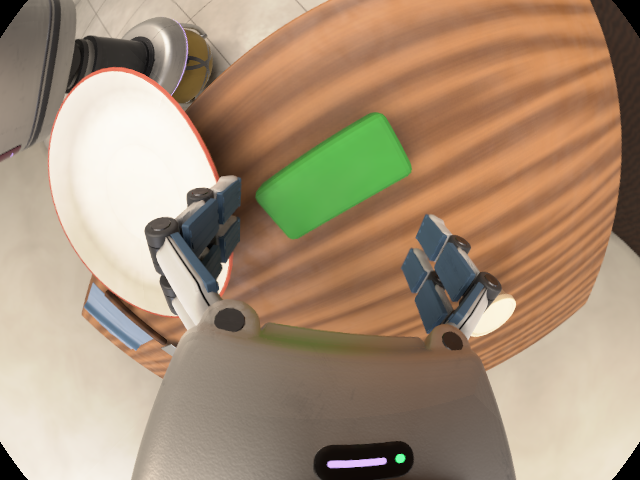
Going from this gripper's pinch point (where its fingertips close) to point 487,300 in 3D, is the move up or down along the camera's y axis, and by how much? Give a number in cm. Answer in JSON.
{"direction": "down", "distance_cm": 3.7}

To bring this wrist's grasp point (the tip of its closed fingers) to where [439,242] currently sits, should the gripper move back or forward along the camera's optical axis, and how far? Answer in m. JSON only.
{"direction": "back", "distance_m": 0.028}

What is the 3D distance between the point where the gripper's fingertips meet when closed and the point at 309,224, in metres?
0.05

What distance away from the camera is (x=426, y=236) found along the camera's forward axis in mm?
135

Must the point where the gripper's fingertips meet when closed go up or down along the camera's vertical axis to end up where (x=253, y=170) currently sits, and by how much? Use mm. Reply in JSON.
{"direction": "up", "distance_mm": 57}

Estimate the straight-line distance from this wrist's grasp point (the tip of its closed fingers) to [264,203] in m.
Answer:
0.07

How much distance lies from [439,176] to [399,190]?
4.5 cm

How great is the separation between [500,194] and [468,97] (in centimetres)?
11.8

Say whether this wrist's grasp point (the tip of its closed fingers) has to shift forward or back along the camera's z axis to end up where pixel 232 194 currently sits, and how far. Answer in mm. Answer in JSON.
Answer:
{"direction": "back", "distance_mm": 28}

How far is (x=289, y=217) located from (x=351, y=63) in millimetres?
146

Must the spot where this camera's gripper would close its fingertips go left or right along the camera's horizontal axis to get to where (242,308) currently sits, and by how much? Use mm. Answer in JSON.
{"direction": "left", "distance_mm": 26}

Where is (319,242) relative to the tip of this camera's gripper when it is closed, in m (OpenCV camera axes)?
(-0.007, 0.012, 0.098)

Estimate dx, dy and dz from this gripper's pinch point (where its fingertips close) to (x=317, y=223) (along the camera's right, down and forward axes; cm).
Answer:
(-0.9, -0.6, 5.2)

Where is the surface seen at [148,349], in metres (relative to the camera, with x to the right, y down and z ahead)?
(-0.480, 0.306, 0.459)

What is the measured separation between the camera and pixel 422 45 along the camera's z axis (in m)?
0.13

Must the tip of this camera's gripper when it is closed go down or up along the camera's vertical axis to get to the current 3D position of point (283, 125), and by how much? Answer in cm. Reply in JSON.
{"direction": "up", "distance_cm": 9.1}

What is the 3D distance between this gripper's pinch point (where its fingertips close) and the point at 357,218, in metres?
0.09

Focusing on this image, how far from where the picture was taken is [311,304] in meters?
0.30

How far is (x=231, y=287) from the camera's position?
0.953ft

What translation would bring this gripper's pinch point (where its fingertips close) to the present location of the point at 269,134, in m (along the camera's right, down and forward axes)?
(-0.052, -0.085, 0.037)
